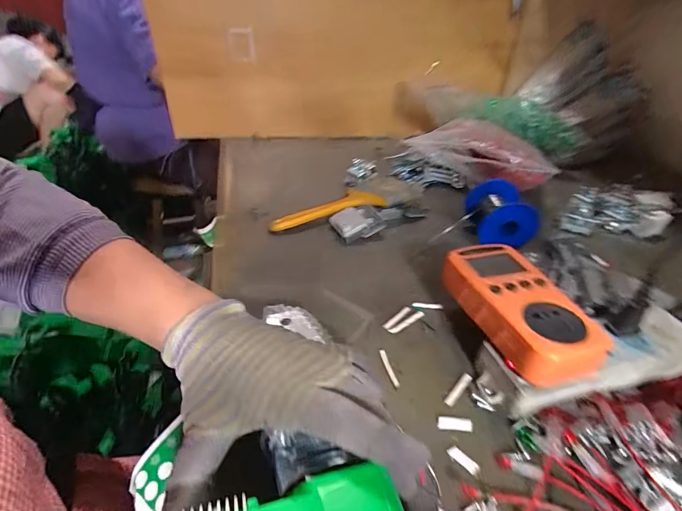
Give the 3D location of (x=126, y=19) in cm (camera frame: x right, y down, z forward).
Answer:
(-34.2, -37.6, 60.5)

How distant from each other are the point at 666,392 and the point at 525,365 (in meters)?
0.140

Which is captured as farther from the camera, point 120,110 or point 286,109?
point 120,110

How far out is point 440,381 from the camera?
0.303m

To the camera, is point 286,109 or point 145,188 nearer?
point 286,109

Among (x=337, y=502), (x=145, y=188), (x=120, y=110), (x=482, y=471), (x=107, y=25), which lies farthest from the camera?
(x=145, y=188)

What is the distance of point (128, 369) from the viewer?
886mm

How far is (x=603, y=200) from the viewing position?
54.7cm

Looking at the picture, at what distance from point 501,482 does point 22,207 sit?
37.6 centimetres

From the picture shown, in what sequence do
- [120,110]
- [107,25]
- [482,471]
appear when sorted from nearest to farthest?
[482,471] → [107,25] → [120,110]

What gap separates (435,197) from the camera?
0.567m

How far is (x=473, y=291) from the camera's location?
30.6cm

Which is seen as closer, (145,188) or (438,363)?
(438,363)

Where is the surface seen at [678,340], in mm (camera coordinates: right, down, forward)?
(275, 69, 310)

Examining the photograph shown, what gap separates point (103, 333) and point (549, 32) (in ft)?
3.399

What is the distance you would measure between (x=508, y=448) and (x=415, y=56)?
683mm

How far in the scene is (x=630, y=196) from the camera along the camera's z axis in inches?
21.77

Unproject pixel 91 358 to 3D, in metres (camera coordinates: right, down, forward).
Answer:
(-0.562, 0.231, 0.854)

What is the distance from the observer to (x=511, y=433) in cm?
27.0

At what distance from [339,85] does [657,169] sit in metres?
0.587

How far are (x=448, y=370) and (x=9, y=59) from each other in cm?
191.8

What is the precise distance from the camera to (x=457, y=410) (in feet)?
0.921

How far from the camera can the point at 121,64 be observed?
2.440 ft
